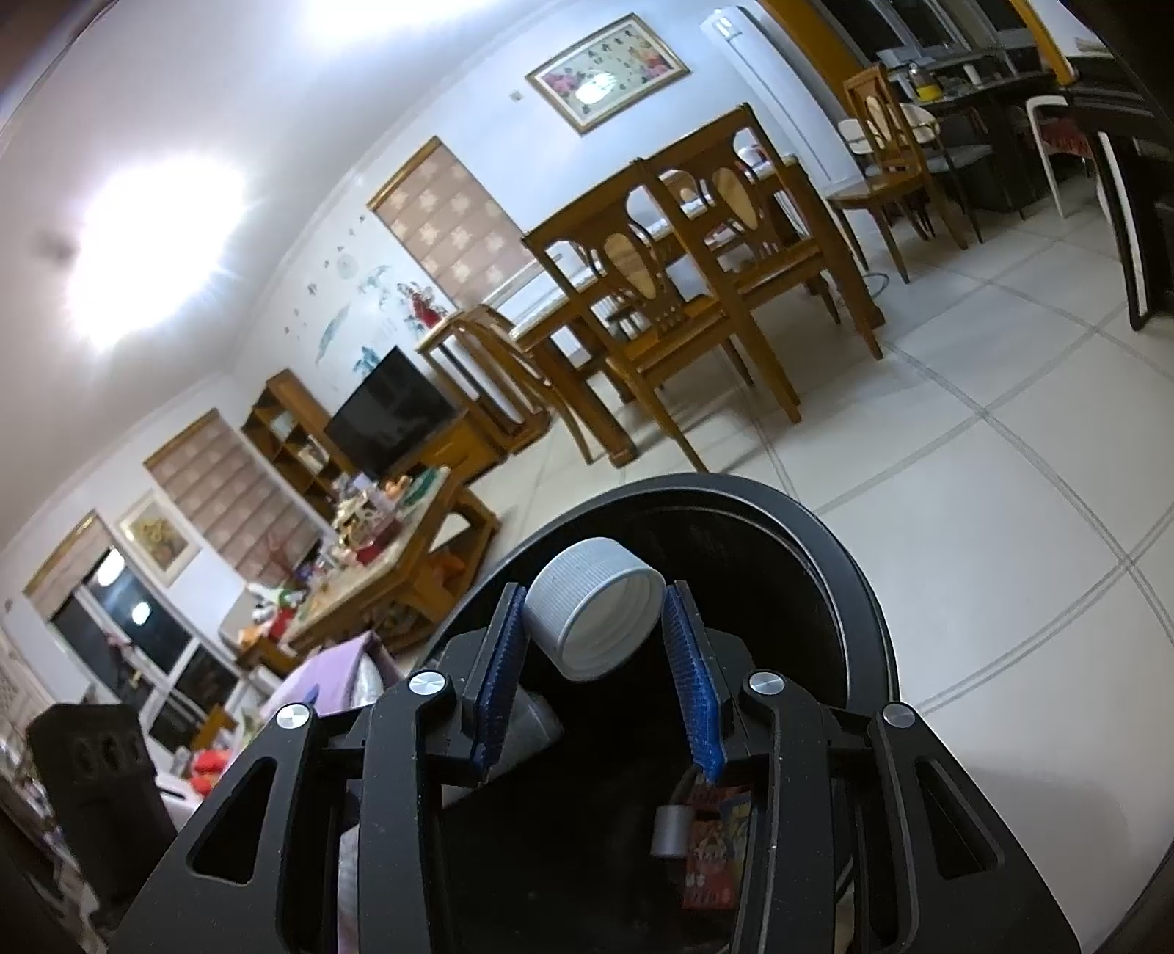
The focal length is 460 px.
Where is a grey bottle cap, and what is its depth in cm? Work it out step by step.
Location: (591, 617)
Edges: (546, 655), (638, 557)
Span in the image = sqrt((638 - 546)**2 + (655 - 557)**2) = 134 px
True span ~ 3.4 cm
Distance = focal length * true span / span in the image = 460 * 3.4 / 134 = 11.7 cm
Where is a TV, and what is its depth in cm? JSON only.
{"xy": [389, 425], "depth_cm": 369.4}
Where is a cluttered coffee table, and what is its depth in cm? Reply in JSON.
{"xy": [381, 580], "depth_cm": 185.7}
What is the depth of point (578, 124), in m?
2.605
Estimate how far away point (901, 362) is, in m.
1.350
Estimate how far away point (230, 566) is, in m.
3.251
